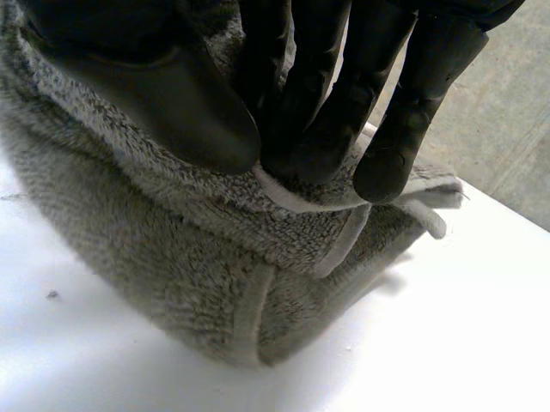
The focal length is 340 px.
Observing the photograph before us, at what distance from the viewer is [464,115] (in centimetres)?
62.8

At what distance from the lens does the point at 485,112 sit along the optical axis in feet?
1.98

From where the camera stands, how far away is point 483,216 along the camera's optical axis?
0.49 metres

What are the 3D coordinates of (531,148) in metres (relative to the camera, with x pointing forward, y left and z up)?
(0.561, -0.434, 0.091)

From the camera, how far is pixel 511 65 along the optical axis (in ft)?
1.88

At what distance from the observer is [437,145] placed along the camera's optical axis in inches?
26.12

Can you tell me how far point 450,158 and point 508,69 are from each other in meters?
0.17

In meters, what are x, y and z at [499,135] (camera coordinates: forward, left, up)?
(0.590, -0.401, 0.120)

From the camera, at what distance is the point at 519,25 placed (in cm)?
56.2

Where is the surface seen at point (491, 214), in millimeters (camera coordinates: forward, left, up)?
(506, -330, -17)

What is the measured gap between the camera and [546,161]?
547 mm

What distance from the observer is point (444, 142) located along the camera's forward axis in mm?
654

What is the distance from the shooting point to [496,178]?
1.963ft
